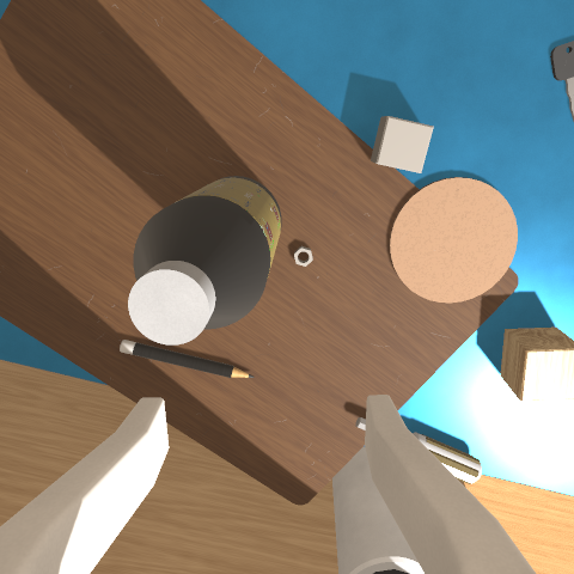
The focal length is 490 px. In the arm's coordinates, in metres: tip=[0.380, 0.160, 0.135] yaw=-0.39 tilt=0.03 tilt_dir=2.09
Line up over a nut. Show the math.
Nut: at (303, 262)
Where the gripper would land: (290, 256)
Offset right in the image ≈ 0.010 m
Offset up in the image ≈ -0.003 m
Image right, in the arm's axes = (cos(yaw), sin(yaw)) = (cos(-0.39), sin(-0.39)) = (0.925, -0.380)
Image up, in the arm's axes = (-sin(yaw), cos(yaw)) = (0.380, 0.925)
Move = offset right × image right + offset up × image up = 0.010 × (0.925, -0.380) + (-0.003) × (0.380, 0.925) = (0.008, -0.007) m
Goal = tip + move = (0.380, 0.160) + (0.008, -0.007) = (0.388, 0.153) m
Distance to move = √(0.008² + (-0.007)²) = 0.011 m
Lined up to begin with (within 0.02 m)? 0.011 < 0.02, so yes
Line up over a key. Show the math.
Key: at (571, 73)
Where the gripper would land: (290, 256)
Offset right in the image ≈ 0.191 m
Offset up in the image ≈ 0.129 m
Image right, in the arm's axes = (cos(yaw), sin(yaw)) = (cos(-0.39), sin(-0.39)) = (0.925, -0.380)
Image up, in the arm's axes = (-sin(yaw), cos(yaw)) = (0.380, 0.925)
Move = offset right × image right + offset up × image up = 0.191 × (0.925, -0.380) + 0.129 × (0.380, 0.925) = (0.226, 0.047) m
Goal = tip + move = (0.380, 0.160) + (0.226, 0.047) = (0.606, 0.207) m
Distance to move = √(0.226² + 0.047²) = 0.231 m
Lined up to begin with (within 0.02 m)? 0.231 ≥ 0.02, so no
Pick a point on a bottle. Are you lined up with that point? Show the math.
Bottle: at (209, 248)
Where the gripper would land: (290, 256)
Offset right in the image ≈ -0.029 m
Offset up in the image ≈ 0.043 m
Image right, in the arm's axes = (cos(yaw), sin(yaw)) = (cos(-0.39), sin(-0.39)) = (0.925, -0.380)
Image up, in the arm's axes = (-sin(yaw), cos(yaw)) = (0.380, 0.925)
Move = offset right × image right + offset up × image up = -0.029 × (0.925, -0.380) + 0.043 × (0.380, 0.925) = (-0.010, 0.051) m
Goal = tip + move = (0.380, 0.160) + (-0.010, 0.051) = (0.370, 0.211) m
Distance to move = √((-0.010)² + 0.051²) = 0.052 m
Lined up (within 0.02 m)? 0.052 ≥ 0.02, so no
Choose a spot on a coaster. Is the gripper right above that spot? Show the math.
Coaster: at (453, 239)
Where the gripper would land: (290, 256)
Offset right in the image ≈ 0.121 m
Offset up in the image ≈ 0.015 m
Image right, in the arm's axes = (cos(yaw), sin(yaw)) = (cos(-0.39), sin(-0.39)) = (0.925, -0.380)
Image up, in the arm's axes = (-sin(yaw), cos(yaw)) = (0.380, 0.925)
Move = offset right × image right + offset up × image up = 0.121 × (0.925, -0.380) + 0.015 × (0.380, 0.925) = (0.118, -0.032) m
Goal = tip + move = (0.380, 0.160) + (0.118, -0.032) = (0.498, 0.128) m
Distance to move = √(0.118² + (-0.032)²) = 0.122 m
Lined up (within 0.02 m)? 0.122 ≥ 0.02, so no
